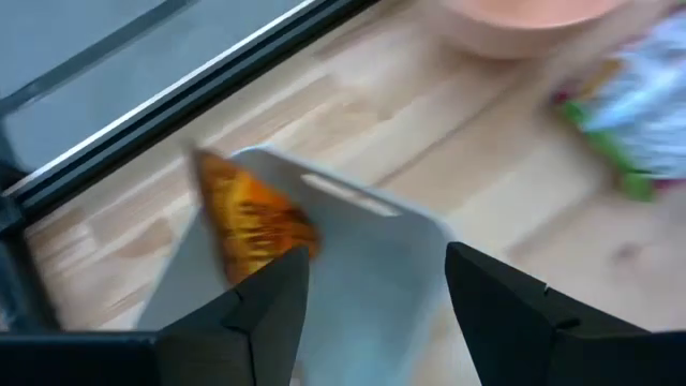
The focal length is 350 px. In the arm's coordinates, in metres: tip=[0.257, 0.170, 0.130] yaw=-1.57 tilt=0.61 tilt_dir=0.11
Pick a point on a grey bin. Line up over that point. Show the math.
Grey bin: pixel (369, 280)
Going straight down, the gripper lands at: (377, 273)
Error right in the image ≈ -0.006 m
Error up in the image ≈ -0.005 m
Image right, in the arm's axes = (cos(yaw), sin(yaw)) = (cos(-1.57), sin(-1.57)) = (0.001, -1.000)
Image up, in the arm's axes = (-sin(yaw), cos(yaw)) = (1.000, 0.001)
Move = error right * image right + error up * image up = -0.006 * (0.001, -1.000) + (-0.005) * (1.000, 0.001) = (-0.005, 0.006) m
New position = tip + move = (0.257, 0.170) + (-0.005, 0.006) = (0.252, 0.176) m
Length of the move = sqrt((-0.005)^2 + 0.006^2) = 0.008 m
Lined up before the move (within 0.02 m)? 0.008 < 0.02, so yes
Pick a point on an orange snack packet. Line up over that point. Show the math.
Orange snack packet: pixel (255, 218)
Going straight down, the gripper lands at: (377, 273)
Error right in the image ≈ -0.064 m
Error up in the image ≈ 0.026 m
Image right, in the arm's axes = (cos(yaw), sin(yaw)) = (cos(-1.57), sin(-1.57)) = (0.001, -1.000)
Image up, in the arm's axes = (-sin(yaw), cos(yaw)) = (1.000, 0.001)
Move = error right * image right + error up * image up = -0.064 * (0.001, -1.000) + 0.026 * (1.000, 0.001) = (0.026, 0.064) m
New position = tip + move = (0.257, 0.170) + (0.026, 0.064) = (0.283, 0.234) m
Length of the move = sqrt(0.026^2 + 0.064^2) = 0.069 m
Lined up before the move (within 0.02 m)? 0.069 >= 0.02, so no
